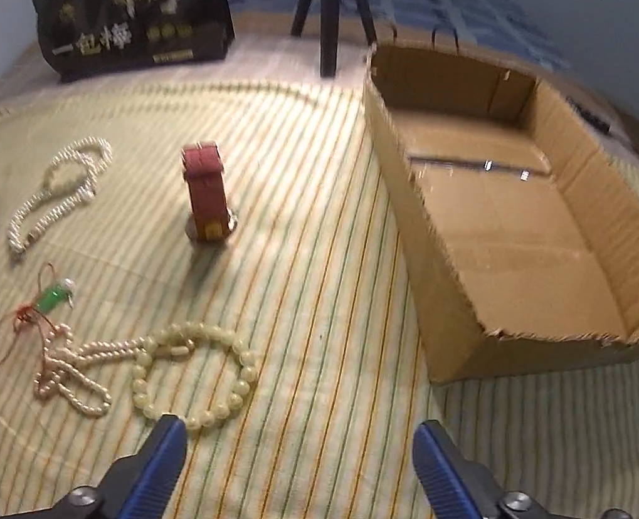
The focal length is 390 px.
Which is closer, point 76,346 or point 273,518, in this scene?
point 273,518

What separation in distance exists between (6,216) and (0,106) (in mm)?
279

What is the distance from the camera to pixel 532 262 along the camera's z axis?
0.23 metres

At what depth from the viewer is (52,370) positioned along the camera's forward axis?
0.559ft

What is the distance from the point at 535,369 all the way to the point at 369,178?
0.545 ft

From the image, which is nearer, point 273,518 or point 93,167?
point 273,518

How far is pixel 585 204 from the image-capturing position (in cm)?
25.1

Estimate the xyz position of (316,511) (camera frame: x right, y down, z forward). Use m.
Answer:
(0.000, 0.109, 0.143)

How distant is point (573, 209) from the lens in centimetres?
26.4

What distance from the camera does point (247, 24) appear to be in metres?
0.48

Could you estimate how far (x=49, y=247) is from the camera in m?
0.22

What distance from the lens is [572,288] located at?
217 millimetres

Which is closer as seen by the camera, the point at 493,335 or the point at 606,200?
the point at 493,335

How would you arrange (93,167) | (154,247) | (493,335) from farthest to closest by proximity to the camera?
(93,167) → (154,247) → (493,335)

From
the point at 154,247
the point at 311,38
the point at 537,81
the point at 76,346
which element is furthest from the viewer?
the point at 311,38

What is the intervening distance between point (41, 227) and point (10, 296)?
5.6 centimetres

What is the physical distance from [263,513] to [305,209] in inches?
6.96

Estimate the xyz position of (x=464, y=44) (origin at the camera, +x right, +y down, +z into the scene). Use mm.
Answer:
(221, -335, 496)

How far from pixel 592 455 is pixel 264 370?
0.630 ft

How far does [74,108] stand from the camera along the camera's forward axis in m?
0.33

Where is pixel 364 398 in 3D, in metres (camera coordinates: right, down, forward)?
(0.022, 0.066, 0.176)

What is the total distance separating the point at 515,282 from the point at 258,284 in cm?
15.3

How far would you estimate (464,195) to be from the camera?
260 millimetres
